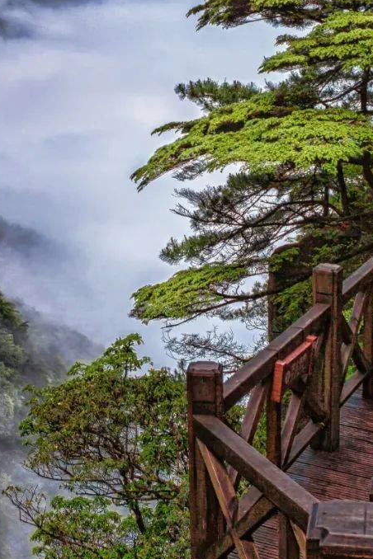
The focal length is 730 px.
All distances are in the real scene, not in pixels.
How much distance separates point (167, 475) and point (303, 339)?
792 cm

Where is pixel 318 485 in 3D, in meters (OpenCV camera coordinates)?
(0.67, 1.02, 3.91)

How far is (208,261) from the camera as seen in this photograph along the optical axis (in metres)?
10.8

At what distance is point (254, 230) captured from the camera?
10.0 metres

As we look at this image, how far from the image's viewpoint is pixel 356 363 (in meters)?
4.79

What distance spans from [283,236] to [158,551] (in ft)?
14.4

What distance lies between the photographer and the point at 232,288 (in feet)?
32.9

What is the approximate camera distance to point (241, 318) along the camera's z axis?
1131 cm

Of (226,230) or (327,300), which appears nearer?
(327,300)

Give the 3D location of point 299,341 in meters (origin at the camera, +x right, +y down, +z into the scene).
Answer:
(0.55, 0.29, 3.68)

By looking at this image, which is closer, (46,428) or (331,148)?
(331,148)

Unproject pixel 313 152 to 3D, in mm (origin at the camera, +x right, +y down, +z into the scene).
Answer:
(1155, -1151, 6530)

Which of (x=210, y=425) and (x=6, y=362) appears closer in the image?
(x=210, y=425)

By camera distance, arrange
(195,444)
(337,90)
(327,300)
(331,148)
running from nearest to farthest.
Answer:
(195,444), (327,300), (331,148), (337,90)

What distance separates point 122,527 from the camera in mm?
11161

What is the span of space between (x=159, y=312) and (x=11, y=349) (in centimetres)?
4700

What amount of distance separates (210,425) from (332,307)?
1.32 m

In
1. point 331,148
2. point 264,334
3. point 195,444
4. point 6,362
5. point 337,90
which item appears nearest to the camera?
point 195,444

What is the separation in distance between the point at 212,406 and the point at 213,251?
25.1 ft

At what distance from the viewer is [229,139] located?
7297 mm

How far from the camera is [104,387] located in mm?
10788

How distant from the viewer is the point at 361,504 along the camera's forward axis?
1.73 metres

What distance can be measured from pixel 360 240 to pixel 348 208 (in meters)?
0.43
